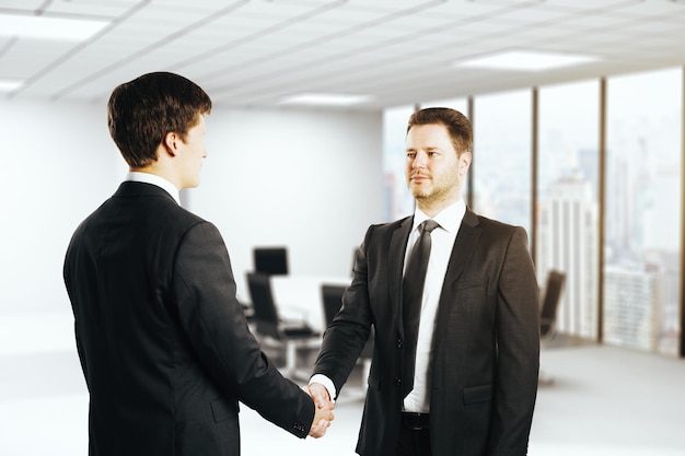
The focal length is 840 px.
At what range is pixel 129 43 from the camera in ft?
22.1

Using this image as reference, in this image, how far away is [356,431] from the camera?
5566 millimetres

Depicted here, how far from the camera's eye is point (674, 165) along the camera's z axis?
8344 mm

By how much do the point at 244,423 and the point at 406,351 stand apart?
3.86m

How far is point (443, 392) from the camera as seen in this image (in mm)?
2133

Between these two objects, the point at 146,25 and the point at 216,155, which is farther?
the point at 216,155

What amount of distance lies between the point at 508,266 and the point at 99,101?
997 cm

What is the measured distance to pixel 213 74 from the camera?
8719mm

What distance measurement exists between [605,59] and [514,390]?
614 centimetres

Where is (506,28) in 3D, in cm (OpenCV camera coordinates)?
(119, -145, 609)

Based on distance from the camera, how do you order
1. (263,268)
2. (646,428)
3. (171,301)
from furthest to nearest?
1. (263,268)
2. (646,428)
3. (171,301)

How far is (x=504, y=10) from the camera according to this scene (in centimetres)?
545

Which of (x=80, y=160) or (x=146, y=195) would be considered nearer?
(x=146, y=195)

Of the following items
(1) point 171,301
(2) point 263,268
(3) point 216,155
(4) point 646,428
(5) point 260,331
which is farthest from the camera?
(3) point 216,155

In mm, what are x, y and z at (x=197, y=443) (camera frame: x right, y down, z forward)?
(-314, 467, 1812)

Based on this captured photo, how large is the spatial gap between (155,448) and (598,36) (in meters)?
5.53

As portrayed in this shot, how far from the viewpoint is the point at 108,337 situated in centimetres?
182

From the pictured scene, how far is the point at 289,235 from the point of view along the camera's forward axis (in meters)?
12.6

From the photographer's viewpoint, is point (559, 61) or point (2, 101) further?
point (2, 101)

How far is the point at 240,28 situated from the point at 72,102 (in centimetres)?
583

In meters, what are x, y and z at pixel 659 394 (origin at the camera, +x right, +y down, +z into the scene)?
(2.53, 1.33, 6.68)

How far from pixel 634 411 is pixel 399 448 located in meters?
4.41

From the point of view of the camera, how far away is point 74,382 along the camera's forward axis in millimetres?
7145
